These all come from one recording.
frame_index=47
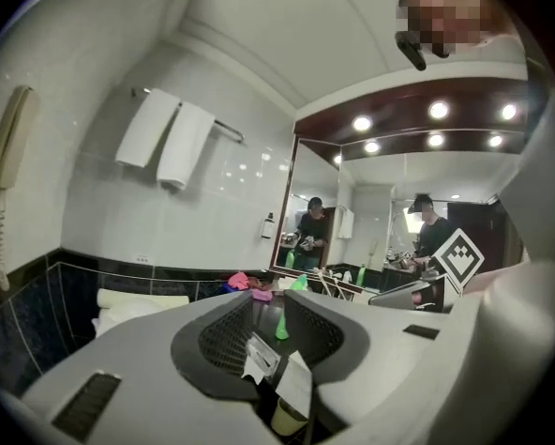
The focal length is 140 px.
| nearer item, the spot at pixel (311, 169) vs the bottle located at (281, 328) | bottle located at (281, 328) |
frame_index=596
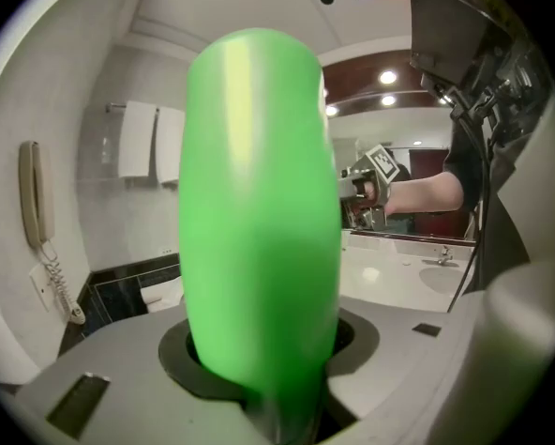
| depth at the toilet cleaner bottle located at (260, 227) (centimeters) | 4 |
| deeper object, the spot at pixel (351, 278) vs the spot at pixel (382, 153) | spot at pixel (351, 278) |
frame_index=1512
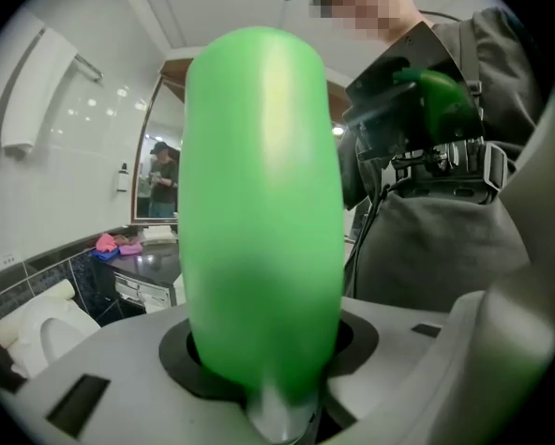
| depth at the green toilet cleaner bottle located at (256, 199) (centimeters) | 4 |
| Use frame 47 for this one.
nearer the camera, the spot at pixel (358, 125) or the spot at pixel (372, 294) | spot at pixel (372, 294) |
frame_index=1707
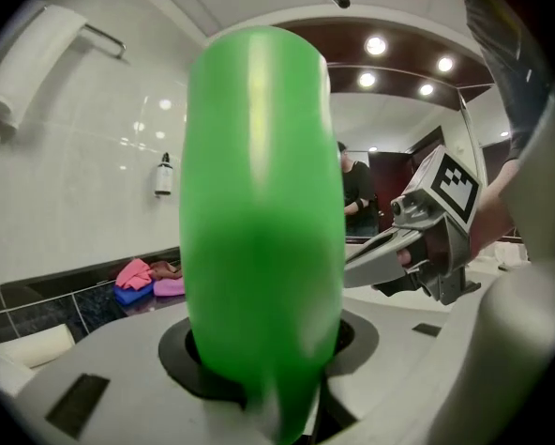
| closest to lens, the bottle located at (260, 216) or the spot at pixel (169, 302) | bottle located at (260, 216) |
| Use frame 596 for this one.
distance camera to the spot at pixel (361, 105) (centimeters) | 90 |
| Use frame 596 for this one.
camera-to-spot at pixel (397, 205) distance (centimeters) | 23 |
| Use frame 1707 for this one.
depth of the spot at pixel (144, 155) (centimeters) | 37 |
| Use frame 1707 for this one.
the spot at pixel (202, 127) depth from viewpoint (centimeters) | 4 |
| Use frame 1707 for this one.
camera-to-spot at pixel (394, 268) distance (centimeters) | 11 |
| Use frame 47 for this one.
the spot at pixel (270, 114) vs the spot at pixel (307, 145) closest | spot at pixel (270, 114) |
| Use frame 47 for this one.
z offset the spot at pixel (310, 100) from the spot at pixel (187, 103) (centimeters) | 43 |
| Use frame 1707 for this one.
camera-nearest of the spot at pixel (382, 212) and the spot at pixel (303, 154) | spot at pixel (303, 154) |
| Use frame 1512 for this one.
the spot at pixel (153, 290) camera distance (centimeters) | 45 |
